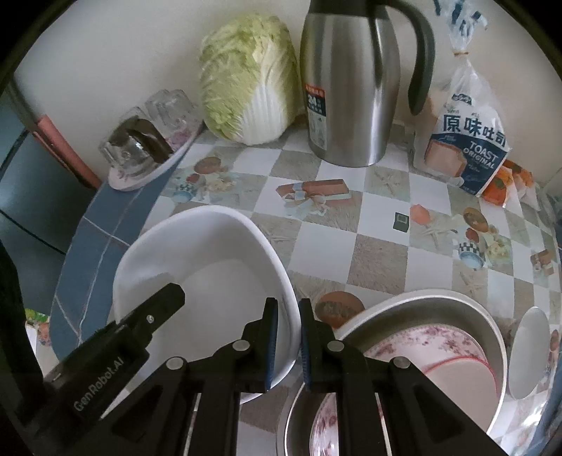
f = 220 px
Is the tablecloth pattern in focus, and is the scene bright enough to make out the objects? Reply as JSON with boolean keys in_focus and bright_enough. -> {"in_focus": true, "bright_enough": true}
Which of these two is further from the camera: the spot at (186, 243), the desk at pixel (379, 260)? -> the desk at pixel (379, 260)
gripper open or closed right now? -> Open, around the white bowl's rim
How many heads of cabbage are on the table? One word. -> One
